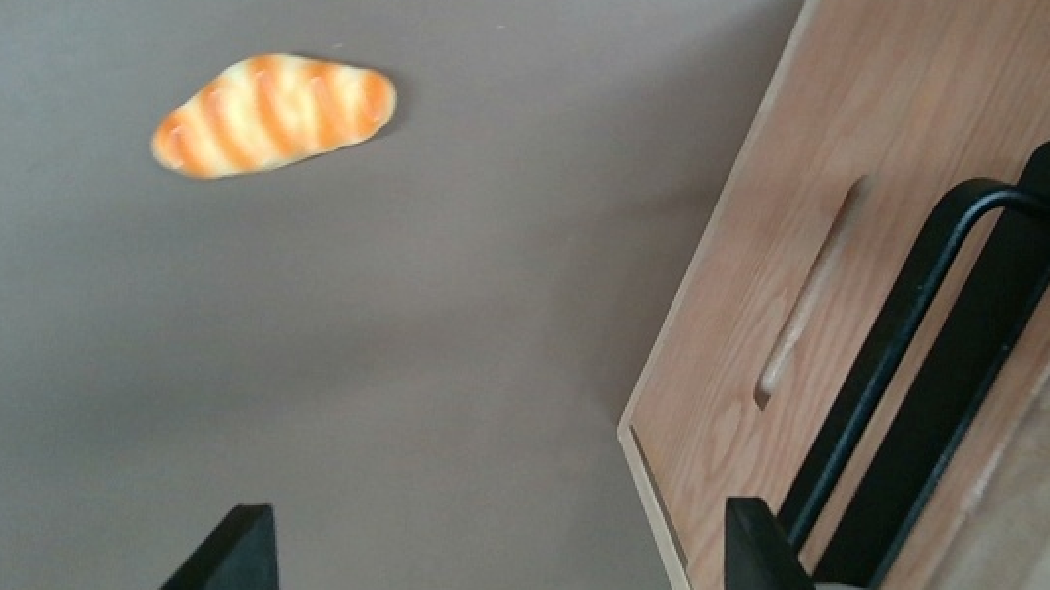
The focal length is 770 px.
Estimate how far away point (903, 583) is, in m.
0.248
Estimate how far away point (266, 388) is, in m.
0.496
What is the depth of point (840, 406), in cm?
25.5
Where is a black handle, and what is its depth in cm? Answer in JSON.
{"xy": [895, 337], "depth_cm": 24.0}
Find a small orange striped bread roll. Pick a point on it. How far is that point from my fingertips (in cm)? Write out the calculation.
Where the fingertips would meet: pixel (495, 477), depth ~ 16.3 cm
Small orange striped bread roll: pixel (274, 117), depth ~ 41.9 cm
Ahead = object depth - fingertip depth = 41.9 - 16.3 = 25.6 cm
Right of the fingertips ~ -14.1 cm
Down from the fingertips ~ -11.6 cm
Total distance = sqrt(ahead**2 + right**2 + down**2) = sqrt(25.6**2 + (-14.1)**2 + (-11.6)**2) = 31.4 cm
